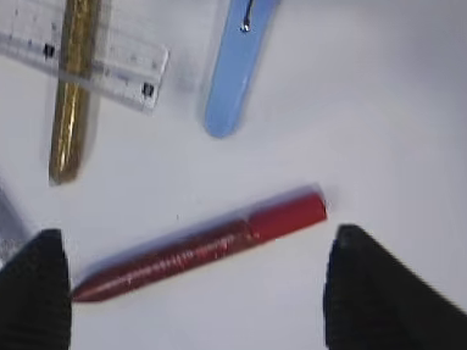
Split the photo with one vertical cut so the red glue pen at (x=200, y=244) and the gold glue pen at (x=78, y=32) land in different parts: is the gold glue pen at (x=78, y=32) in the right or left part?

left

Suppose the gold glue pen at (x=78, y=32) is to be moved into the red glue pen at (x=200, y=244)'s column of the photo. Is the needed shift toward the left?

no

